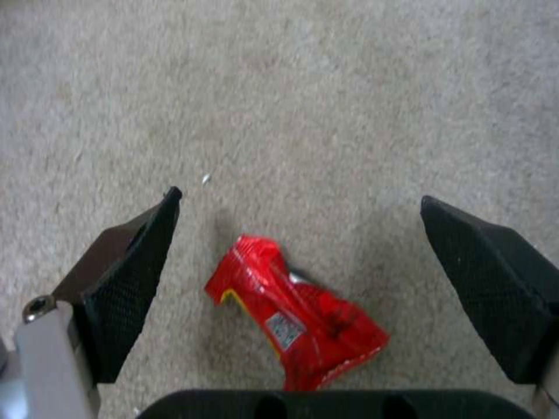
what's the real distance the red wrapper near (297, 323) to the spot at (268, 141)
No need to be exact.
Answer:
3 in
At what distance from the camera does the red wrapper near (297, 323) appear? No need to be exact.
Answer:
5 in
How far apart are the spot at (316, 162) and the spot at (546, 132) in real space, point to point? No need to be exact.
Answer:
5 in
